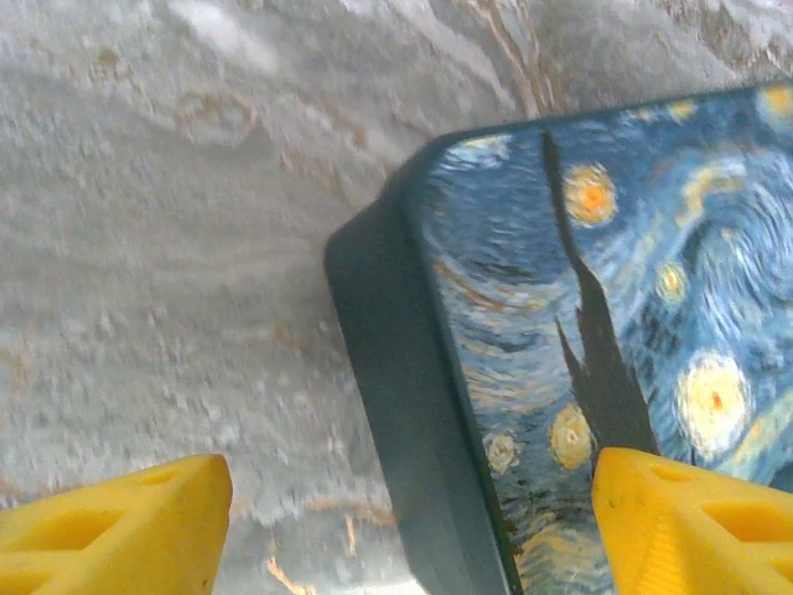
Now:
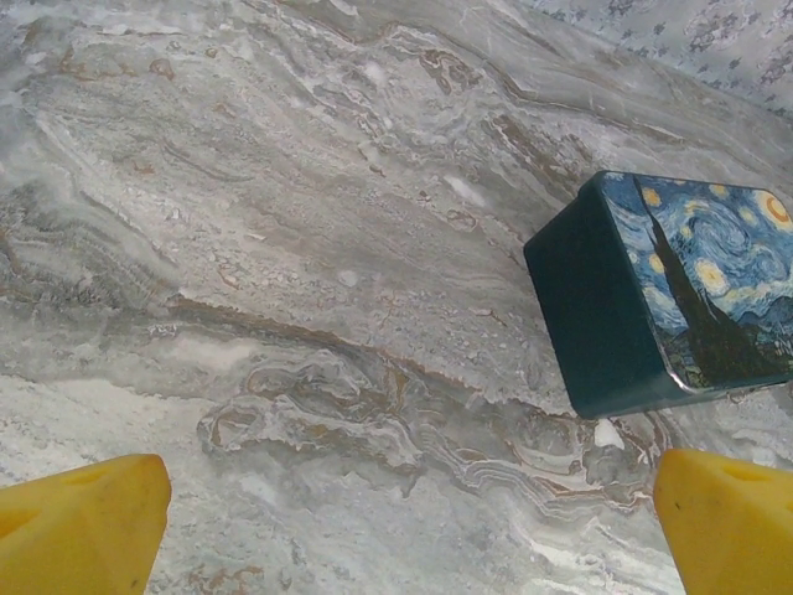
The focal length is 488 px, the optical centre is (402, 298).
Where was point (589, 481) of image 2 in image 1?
out of view
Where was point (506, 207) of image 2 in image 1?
[331, 67]
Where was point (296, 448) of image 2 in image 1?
out of view
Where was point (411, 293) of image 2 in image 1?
[76, 328]
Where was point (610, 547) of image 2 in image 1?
out of view
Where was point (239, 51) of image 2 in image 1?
out of view
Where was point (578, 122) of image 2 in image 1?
out of view
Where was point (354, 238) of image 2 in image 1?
out of view
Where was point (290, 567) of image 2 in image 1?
out of view
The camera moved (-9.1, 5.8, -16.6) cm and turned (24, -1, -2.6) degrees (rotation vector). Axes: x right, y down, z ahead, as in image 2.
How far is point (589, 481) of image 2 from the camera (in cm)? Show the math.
In image 1: out of view, so can't triangulate
Depth ≈ 27.1 cm
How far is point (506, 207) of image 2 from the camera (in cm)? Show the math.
In image 1: (331, 67)
Lens distortion: small
Without the rotation = (331, 67) rotated by (-24, 1, 2.6) degrees = (351, 284)
Parallax in x = 351 − 506 = -155 px
Pixels from centre = 351 − 402 = -51 px
Depth = (focal length × move right − pixels from centre × move ahead) / parallax = (488 × (-9.1) − (-51) × (-16.6)) / (-155) = (-4440.8 − 846.6) / (-155) = -5287.4 / (-155) = 34.1 cm
